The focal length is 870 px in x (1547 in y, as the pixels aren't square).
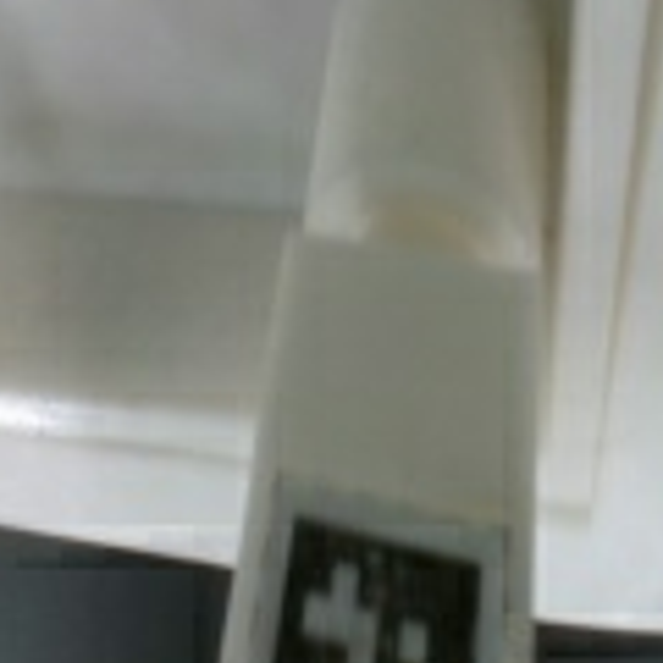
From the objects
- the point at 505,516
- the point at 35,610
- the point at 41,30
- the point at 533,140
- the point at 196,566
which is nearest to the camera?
the point at 505,516

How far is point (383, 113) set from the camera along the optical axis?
4.47 inches

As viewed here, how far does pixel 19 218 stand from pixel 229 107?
0.146ft

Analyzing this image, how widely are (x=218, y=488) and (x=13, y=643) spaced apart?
0.160 m

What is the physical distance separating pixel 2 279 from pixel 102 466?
0.026 metres

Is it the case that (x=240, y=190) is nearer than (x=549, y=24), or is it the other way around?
(x=549, y=24)

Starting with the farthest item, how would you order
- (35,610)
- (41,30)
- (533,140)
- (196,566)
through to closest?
(35,610), (196,566), (41,30), (533,140)

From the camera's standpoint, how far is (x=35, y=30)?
14.2cm

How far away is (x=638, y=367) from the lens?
0.387 feet

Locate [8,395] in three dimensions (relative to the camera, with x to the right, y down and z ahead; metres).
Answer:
(-0.055, 0.006, 0.148)

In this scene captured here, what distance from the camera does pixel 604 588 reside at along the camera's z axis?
0.474 feet

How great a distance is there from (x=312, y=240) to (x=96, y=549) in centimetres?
15.3

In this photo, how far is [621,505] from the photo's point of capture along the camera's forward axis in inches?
5.26

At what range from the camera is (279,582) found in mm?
91

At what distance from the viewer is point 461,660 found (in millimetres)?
88

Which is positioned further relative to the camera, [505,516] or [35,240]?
[35,240]

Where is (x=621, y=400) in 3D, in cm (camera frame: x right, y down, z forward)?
(4.1, 0.5, 12.2)

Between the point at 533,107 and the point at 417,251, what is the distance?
25mm

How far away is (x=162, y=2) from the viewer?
13.4cm

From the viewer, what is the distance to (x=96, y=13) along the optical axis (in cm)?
13.8

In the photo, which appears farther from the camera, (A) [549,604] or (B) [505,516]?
(A) [549,604]

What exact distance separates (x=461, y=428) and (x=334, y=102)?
0.036 metres

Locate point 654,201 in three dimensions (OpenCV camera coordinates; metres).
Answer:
(0.038, -0.009, 0.104)
